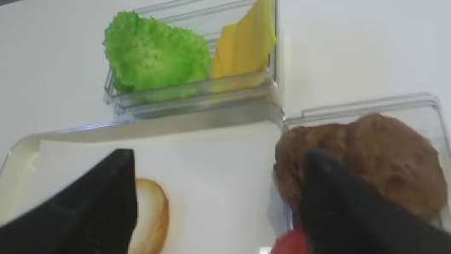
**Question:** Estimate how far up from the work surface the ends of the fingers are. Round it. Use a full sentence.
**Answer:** The tool tip's height over the work surface is 0.27 m.

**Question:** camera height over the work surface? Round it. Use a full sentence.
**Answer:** The camera is 0.38 m above the work surface.

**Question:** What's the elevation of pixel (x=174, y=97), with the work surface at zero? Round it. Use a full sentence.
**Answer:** Relative to the work surface, the height of pixel (x=174, y=97) is 0.05 m.

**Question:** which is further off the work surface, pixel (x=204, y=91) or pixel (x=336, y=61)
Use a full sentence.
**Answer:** The one that's higher is pixel (x=204, y=91).

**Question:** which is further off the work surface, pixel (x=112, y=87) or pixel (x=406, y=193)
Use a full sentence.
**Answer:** Of pixel (x=112, y=87) and pixel (x=406, y=193), pixel (x=112, y=87) is higher.

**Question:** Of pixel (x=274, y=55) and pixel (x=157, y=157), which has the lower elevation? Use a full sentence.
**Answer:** The one that's lower is pixel (x=157, y=157).

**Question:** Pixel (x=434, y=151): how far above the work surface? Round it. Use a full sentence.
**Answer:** Measured up from the work surface, pixel (x=434, y=151) is at 0.02 m.

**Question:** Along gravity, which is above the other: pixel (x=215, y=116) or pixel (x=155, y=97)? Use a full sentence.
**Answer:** Of pixel (x=215, y=116) and pixel (x=155, y=97), pixel (x=155, y=97) is higher.

